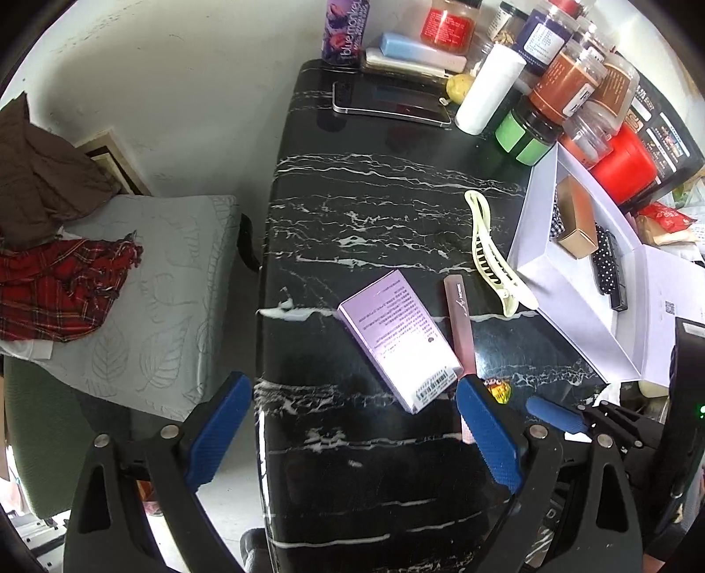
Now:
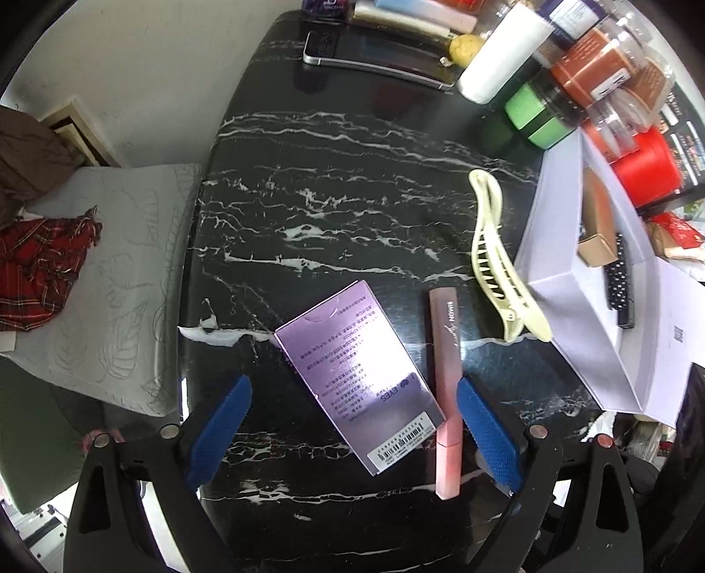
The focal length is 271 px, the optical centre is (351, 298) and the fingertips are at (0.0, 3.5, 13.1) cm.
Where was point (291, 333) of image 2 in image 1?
[351, 304]
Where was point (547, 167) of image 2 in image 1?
[532, 181]
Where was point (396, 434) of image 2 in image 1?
[428, 378]
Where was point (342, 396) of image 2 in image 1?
[388, 349]
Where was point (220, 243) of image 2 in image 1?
[292, 249]
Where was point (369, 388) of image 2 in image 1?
[407, 344]
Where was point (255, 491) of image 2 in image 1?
[318, 439]
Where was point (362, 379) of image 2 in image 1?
[401, 336]
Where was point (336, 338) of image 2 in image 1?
[382, 307]
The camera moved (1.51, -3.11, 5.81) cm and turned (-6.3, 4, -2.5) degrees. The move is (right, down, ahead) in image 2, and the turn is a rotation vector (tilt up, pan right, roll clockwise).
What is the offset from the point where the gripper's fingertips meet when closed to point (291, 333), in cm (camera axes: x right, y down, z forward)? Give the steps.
Match in image 1: (351, 304)
Lens distortion: small
Without the rotation = (351, 304) rotated by (6.3, -4, 2.5) degrees = (332, 274)
Disparity in y = 274 - 333 = -59 px
Pixels from centre = 274 - 298 = -24 px
Depth = (focal length * move down - pixels from centre * move ahead) / disparity = (271 * (-3.11) - (-24) * 5.81) / (-59) = (-842.81 - (-139.44)) / (-59) = -703.37 / (-59) = 11.9 cm
Right of the camera = (x - centre x) * depth / focal length = (291 - 351) * 11.9 / 271 = -2.6 cm
Down from the camera = (y - centre y) * depth / focal length = (333 - 298) * 11.9 / 271 = 1.5 cm
From the fingertips = (right, down, depth) - fingertips = (-2.6, 1.5, 11.9) - (0.0, 3.5, 13.1) = (-2.6, -2.0, -1.2) cm
Between the fingers? no
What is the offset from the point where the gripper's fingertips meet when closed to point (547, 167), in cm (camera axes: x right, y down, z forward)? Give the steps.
Match in image 1: (532, 181)
Lens distortion: too large to triangulate
Depth by eye ~ 19.6 cm
Right of the camera ~ 19.7 cm
Down from the camera ~ -13.1 cm
From the fingertips = (right, down, depth) - fingertips = (19.7, -13.1, 19.6) - (0.0, 3.5, 13.1) = (19.7, -16.6, 6.5) cm
Between the fingers? no
